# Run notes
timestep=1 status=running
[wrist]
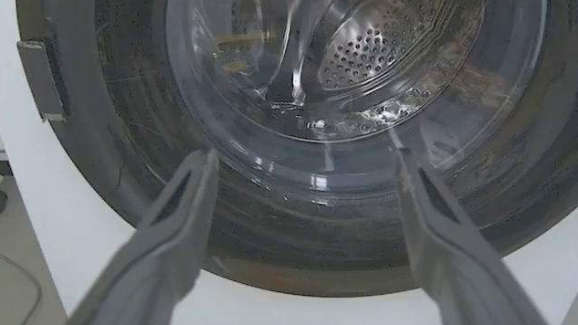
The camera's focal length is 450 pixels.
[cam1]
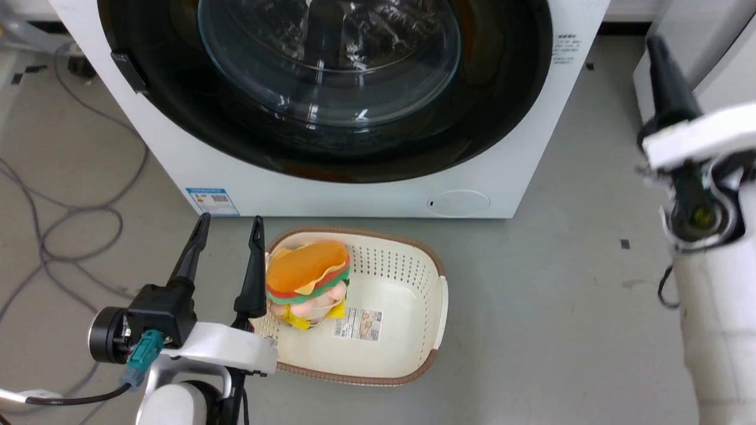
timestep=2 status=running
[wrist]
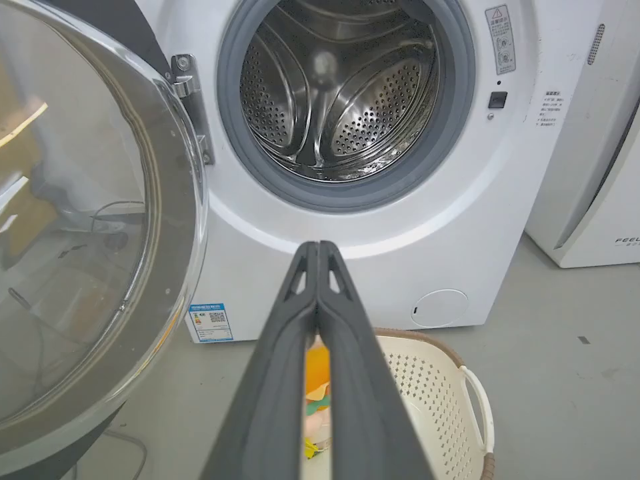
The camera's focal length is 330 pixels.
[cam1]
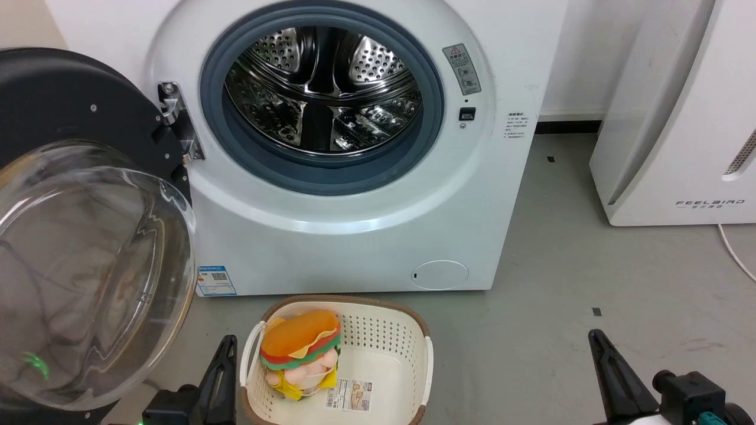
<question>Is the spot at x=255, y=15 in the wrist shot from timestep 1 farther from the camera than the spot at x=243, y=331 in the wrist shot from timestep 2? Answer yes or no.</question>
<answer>no</answer>
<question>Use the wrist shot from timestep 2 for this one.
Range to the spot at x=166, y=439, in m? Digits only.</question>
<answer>0.551</answer>
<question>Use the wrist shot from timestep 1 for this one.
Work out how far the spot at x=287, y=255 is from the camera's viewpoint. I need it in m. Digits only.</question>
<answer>0.442</answer>
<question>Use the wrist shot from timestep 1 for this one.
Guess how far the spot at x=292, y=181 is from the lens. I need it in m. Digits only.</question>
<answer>0.451</answer>
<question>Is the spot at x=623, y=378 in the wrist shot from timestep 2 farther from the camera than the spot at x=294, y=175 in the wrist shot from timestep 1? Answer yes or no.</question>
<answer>yes</answer>
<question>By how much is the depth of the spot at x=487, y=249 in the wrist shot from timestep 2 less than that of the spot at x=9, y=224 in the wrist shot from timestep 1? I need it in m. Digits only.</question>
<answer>0.360</answer>
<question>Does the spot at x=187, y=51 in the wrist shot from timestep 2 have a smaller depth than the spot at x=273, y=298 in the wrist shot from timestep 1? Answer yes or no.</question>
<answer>yes</answer>
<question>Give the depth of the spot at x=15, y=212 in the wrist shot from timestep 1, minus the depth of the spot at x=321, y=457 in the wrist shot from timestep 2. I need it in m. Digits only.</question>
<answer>0.452</answer>
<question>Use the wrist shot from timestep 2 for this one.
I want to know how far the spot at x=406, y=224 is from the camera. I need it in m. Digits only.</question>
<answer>0.539</answer>
